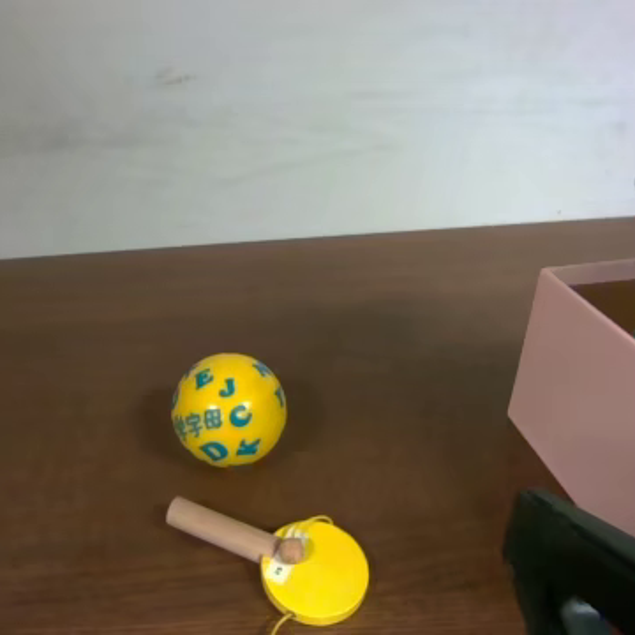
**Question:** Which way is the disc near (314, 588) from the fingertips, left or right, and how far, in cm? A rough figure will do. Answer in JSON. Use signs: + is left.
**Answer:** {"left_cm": -3}

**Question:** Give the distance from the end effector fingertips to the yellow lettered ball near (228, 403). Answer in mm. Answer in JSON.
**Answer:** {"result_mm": 207}

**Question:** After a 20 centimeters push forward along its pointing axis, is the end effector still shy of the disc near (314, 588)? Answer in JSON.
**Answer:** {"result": false}

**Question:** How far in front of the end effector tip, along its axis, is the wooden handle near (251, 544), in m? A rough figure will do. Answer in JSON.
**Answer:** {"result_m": 0.13}

